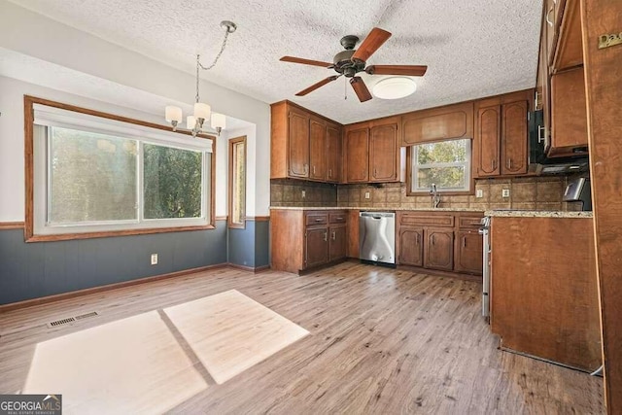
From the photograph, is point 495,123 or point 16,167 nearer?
point 16,167

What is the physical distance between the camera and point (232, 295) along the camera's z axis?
9.71ft

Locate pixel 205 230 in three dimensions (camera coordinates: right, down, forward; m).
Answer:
(-1.52, 0.34, 4.09)

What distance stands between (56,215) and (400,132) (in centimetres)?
454

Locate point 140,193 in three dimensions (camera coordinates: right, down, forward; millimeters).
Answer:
(-2099, -167, 3496)

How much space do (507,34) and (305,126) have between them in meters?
2.66

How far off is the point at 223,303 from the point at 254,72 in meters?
2.47

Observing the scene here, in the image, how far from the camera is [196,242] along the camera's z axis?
3982mm

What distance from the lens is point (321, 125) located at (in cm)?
471

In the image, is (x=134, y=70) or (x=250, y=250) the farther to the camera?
(x=250, y=250)

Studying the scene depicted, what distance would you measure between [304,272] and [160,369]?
244 centimetres

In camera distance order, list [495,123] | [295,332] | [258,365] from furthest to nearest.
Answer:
[495,123]
[295,332]
[258,365]

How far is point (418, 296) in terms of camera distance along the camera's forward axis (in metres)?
2.97

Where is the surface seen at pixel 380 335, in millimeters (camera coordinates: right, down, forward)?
(508, 938, 2078)

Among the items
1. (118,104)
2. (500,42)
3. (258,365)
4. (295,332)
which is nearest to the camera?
(258,365)

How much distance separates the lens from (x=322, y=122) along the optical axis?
473 centimetres

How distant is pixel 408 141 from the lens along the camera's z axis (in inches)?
177

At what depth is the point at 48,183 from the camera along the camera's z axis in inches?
110

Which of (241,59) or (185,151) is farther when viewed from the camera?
(185,151)

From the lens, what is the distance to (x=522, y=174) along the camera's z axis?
12.0 ft

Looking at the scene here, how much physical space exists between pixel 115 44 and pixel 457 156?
4438 millimetres

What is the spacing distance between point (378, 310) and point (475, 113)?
3122 millimetres

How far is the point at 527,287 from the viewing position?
5.94 ft
